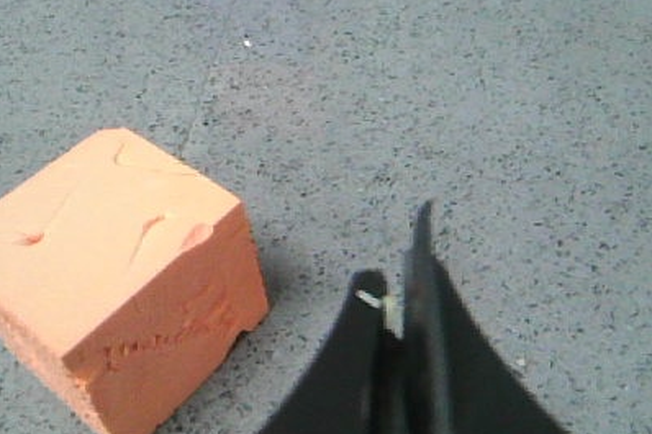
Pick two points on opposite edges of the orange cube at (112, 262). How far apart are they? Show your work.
True span ≈ 8.2 cm
Edge pixels: (28, 179), (215, 365)
Span in pixels = √((215 - 28)² + (365 - 179)²) = 264 px
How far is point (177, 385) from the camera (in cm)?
24.8
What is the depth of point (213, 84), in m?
0.366
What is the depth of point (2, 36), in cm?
39.9
